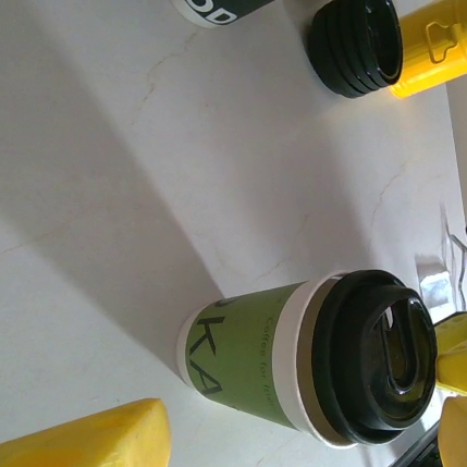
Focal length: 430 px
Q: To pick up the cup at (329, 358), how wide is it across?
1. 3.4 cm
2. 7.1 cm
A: 2. 7.1 cm
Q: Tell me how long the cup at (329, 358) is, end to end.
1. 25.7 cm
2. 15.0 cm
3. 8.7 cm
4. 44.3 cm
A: 2. 15.0 cm
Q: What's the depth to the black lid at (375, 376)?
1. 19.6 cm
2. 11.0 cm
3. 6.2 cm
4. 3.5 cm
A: 1. 19.6 cm
